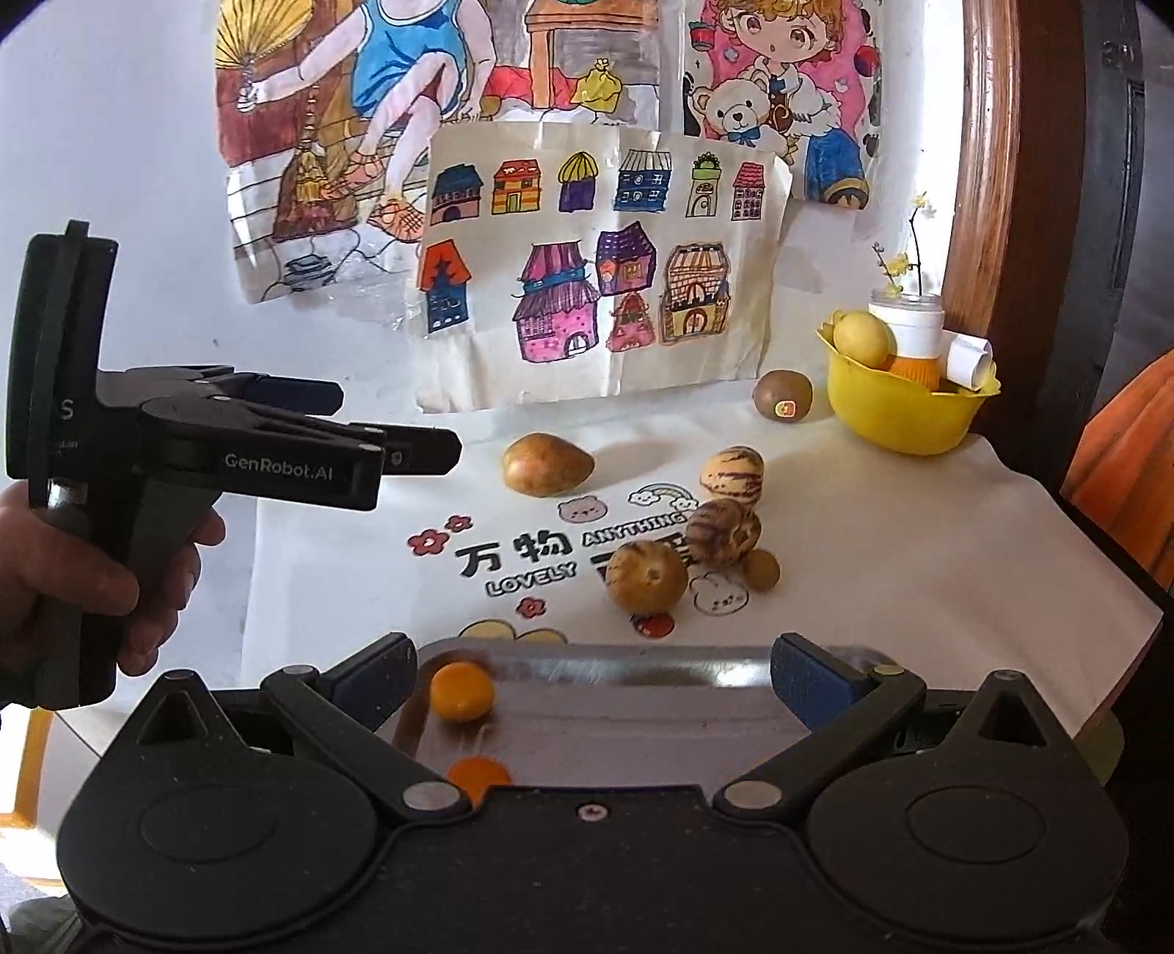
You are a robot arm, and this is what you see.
Question: Claim one: the brown round fruit at (646, 577) sits left of the small orange fruit at (462, 687). Claim two: the brown round fruit at (646, 577) sits right of the small orange fruit at (462, 687). Which claim is false, the second claim or the first claim?
Answer: The first claim.

Question: Looking through the back of a transparency of this image, is the brown round fruit at (646, 577) on the right or left of the small orange fruit at (462, 687)?
Answer: Left.

